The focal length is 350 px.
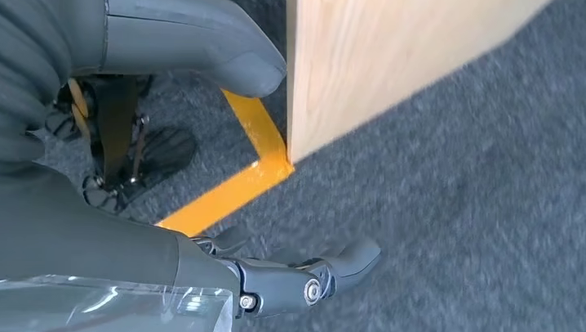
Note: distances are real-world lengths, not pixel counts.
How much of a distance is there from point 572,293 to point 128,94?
91.3 centimetres

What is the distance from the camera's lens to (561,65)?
0.863 metres

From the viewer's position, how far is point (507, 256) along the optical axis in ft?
2.461

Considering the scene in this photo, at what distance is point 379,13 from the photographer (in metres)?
0.345

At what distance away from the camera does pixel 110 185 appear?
2.214 ft

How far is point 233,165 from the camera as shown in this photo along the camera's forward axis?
771 mm

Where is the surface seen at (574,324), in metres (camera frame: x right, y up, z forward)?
(0.570, -0.320, 0.724)

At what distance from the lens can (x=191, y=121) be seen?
0.789m

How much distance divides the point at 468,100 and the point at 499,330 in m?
0.501

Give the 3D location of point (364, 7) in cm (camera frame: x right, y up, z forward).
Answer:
(6.5, 14.4, 31.7)

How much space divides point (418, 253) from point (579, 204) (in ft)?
1.247

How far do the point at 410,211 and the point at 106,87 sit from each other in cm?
62.5

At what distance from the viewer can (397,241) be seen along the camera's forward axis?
0.751 metres

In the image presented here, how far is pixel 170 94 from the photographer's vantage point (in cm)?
80.2

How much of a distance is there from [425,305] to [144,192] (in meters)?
0.630

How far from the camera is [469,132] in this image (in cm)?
81.4

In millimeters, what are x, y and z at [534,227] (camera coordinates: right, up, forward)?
(521, -133, 766)

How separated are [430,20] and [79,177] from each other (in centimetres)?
73.2
